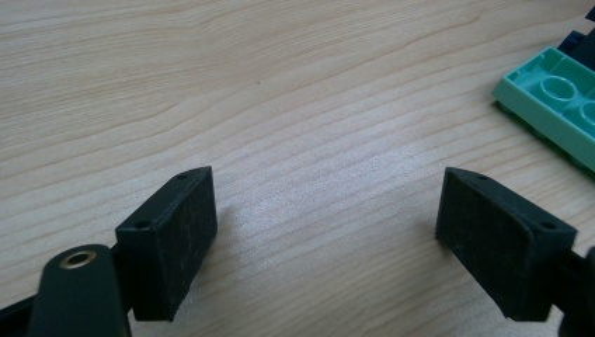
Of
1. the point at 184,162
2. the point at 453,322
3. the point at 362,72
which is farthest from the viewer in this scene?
the point at 362,72

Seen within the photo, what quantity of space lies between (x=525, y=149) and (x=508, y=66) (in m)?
0.046

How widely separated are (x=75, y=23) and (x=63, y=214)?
0.355 ft

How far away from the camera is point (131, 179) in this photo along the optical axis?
113 millimetres

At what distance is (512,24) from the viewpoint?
0.156 meters

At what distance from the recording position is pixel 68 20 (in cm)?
15.6

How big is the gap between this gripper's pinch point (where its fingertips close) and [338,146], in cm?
1.8

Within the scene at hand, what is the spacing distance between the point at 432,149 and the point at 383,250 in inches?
1.83

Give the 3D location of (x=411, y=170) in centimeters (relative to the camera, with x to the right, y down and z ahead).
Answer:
(4.3, 0.1, 11.5)

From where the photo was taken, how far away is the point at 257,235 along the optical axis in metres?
0.103

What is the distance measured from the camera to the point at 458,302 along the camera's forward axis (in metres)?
0.093

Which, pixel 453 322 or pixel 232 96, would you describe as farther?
pixel 232 96

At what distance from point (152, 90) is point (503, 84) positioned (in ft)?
0.477

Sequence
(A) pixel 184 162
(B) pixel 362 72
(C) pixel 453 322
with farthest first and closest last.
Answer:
1. (B) pixel 362 72
2. (A) pixel 184 162
3. (C) pixel 453 322

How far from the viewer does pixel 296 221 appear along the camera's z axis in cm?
10.5

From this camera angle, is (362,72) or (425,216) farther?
(362,72)

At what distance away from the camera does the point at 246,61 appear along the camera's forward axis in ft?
0.467

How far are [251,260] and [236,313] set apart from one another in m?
0.016

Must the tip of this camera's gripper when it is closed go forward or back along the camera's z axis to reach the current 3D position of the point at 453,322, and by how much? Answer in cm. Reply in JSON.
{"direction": "back", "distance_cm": 2.3}

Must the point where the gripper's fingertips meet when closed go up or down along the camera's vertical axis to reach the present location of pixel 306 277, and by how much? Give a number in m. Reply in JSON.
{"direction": "down", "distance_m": 0.027}

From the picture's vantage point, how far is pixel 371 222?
105 millimetres

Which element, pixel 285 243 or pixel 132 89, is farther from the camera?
pixel 132 89

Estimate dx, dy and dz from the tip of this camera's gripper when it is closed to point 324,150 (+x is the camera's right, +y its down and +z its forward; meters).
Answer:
(0.001, -0.014, 0.005)

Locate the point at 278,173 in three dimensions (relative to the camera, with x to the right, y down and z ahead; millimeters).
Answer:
(-7, 2, 114)

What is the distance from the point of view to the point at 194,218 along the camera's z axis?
71mm

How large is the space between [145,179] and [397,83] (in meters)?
0.112

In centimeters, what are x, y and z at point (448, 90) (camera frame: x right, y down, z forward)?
(6.6, -3.5, 13.4)
